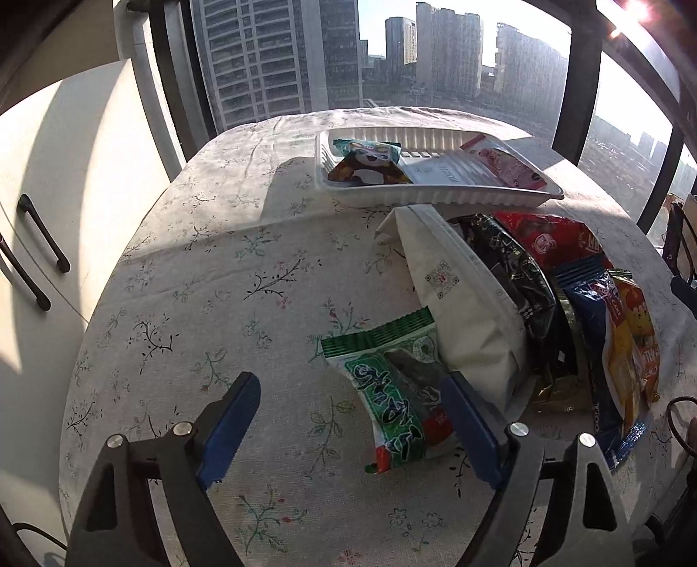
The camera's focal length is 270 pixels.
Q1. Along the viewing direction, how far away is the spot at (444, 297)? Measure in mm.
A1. The z-distance from the camera to the spot at (444, 297) is 137 millimeters.

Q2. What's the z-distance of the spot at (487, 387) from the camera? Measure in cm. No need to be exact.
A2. The spot at (487, 387) sits 11 centimeters from the camera.

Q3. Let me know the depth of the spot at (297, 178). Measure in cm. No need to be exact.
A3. Seen from the camera, the spot at (297, 178) lies at a depth of 29 centimeters.

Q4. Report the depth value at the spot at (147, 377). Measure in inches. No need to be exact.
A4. Along the camera's viewing axis, the spot at (147, 377) is 6 inches out.

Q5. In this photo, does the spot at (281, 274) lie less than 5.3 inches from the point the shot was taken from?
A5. no

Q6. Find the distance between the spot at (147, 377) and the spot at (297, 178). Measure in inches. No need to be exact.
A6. A straight line from the spot at (147, 377) to the spot at (297, 178) would be 10 inches long.

